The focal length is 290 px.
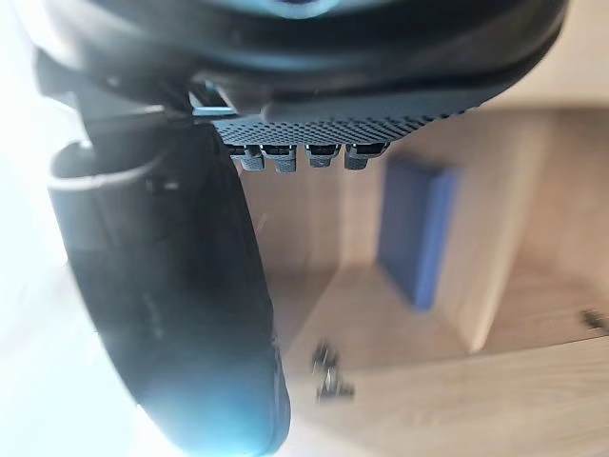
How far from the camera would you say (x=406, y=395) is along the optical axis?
417mm

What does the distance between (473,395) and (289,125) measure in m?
0.503

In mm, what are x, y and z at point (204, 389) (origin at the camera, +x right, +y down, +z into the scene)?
(-24, 36, 66)

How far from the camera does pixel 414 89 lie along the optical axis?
5.0cm

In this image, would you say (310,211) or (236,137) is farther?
(310,211)

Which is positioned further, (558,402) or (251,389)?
(558,402)

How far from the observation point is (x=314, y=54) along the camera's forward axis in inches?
1.72

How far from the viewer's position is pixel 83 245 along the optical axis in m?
0.048

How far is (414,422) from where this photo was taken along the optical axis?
0.391m

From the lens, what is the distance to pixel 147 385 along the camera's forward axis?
0.061 m

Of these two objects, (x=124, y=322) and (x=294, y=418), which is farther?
(x=294, y=418)

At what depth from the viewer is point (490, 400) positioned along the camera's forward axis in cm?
41.4

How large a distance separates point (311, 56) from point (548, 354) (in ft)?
2.032

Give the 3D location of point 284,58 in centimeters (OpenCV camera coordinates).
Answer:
(-0.4, -2.6, 4.4)

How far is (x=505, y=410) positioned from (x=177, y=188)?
1.748ft

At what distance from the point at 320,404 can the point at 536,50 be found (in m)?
0.452

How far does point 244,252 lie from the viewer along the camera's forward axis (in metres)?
0.060

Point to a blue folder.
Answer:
(414, 228)
